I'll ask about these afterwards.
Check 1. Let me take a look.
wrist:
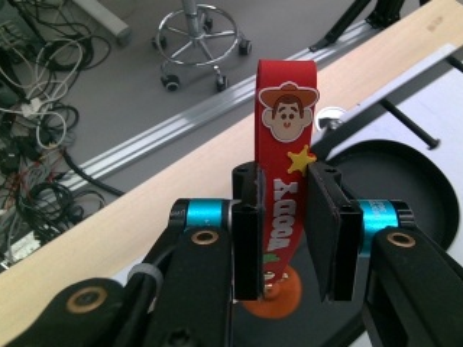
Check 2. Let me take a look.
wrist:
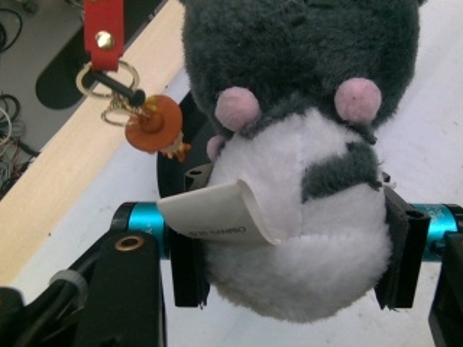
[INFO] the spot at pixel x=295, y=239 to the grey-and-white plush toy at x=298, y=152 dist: 20 mm
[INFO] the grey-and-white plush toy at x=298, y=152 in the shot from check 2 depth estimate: 71 mm
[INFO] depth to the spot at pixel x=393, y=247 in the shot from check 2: 77 mm
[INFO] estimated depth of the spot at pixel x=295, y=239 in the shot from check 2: 71 mm
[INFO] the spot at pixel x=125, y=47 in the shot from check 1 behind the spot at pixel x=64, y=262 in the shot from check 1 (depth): 999 mm
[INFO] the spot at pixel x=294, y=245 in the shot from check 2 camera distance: 70 mm
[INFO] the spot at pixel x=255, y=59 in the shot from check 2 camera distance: 73 mm
